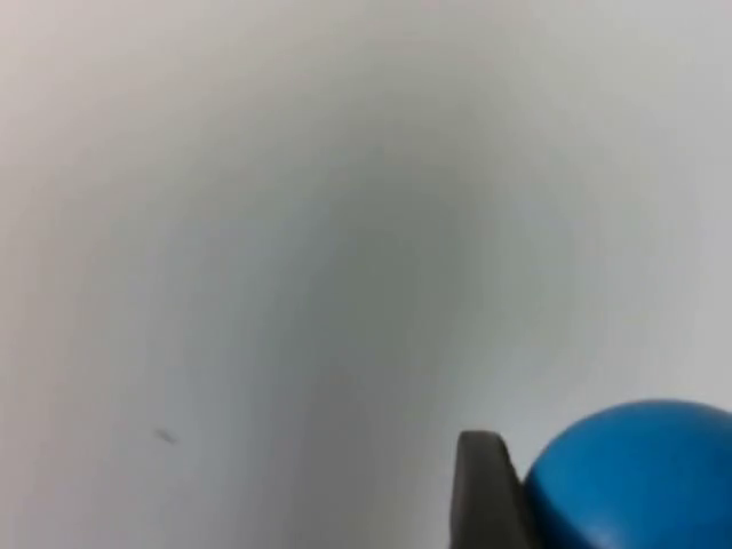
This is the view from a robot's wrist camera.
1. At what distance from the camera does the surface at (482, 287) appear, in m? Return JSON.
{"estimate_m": 0.248}
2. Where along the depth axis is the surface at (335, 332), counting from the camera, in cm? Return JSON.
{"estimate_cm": 25.3}
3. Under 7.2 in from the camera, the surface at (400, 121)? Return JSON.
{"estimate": false}
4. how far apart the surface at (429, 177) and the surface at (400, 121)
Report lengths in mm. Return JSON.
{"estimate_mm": 22}
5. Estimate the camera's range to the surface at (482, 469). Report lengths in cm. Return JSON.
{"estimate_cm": 10.1}
